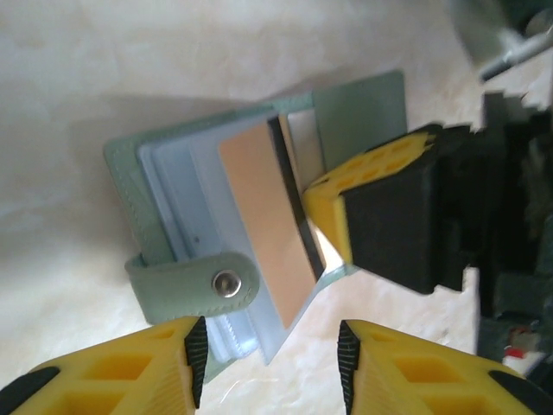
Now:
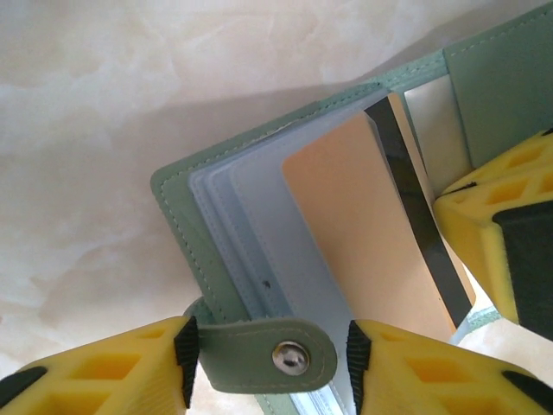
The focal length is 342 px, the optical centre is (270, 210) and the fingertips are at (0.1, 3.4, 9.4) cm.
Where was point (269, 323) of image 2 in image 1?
[209, 257]
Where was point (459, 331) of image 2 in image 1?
[316, 287]
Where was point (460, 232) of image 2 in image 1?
[320, 207]
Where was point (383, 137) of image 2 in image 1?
[276, 142]
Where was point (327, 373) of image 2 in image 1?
[252, 293]
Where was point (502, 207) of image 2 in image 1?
[344, 188]
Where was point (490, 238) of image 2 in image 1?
[338, 205]
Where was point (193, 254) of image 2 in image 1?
[137, 214]
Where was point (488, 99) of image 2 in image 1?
[333, 129]
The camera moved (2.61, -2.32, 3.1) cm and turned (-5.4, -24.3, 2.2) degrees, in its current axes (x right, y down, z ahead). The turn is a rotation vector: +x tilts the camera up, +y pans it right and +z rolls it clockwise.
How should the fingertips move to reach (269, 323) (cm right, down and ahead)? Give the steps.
In image 1: (209, 257)
Lens distortion: small
Without the rotation = (209, 257) rotated by (5.4, 24.3, -2.2) degrees = (358, 224)
Disparity in y = 224 − 323 = -99 px
Pixels from centre = 224 − 210 = 14 px
Depth = (focal length × move down − pixels from centre × move ahead) / disparity = (342 × (-2.32) − 14 × 3.1) / (-99) = (-793.44 − 43.4) / (-99) = -836.84 / (-99) = 8.5 cm
Right of the camera = (x − centre x) × depth / focal length = (269 − 270) × 8.5 / 342 = 0.0 cm
Down from the camera = (y − centre y) × depth / focal length = (323 − 210) × 8.5 / 342 = 2.8 cm
Offset = (right, down, depth) − fingertips = (0.0, 2.8, 8.5) − (0.1, 3.4, 9.4) = (-0.1, -0.6, -0.9) cm
Would the fingertips close on that exact spot? yes
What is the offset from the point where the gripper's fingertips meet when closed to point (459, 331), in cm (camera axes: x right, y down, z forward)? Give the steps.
In image 1: (316, 287)
Lens distortion: small
Without the rotation = (316, 287) rotated by (5.4, 24.3, -2.2) degrees = (484, 258)
Disparity in y = 258 − 331 = -73 px
Pixels from centre = 258 − 210 = 48 px
Depth = (focal length × move down − pixels from centre × move ahead) / disparity = (342 × (-2.32) − 48 × 3.1) / (-73) = (-793.44 − 148.8) / (-73) = -942.24 / (-73) = 12.9 cm
Right of the camera = (x − centre x) × depth / focal length = (459 − 270) × 12.9 / 342 = 7.1 cm
Down from the camera = (y − centre y) × depth / focal length = (331 − 210) × 12.9 / 342 = 4.6 cm
Offset = (right, down, depth) − fingertips = (7.1, 4.6, 12.9) − (0.1, 3.4, 9.4) = (7.0, 1.2, 3.5) cm
Would the fingertips close on that exact spot? no
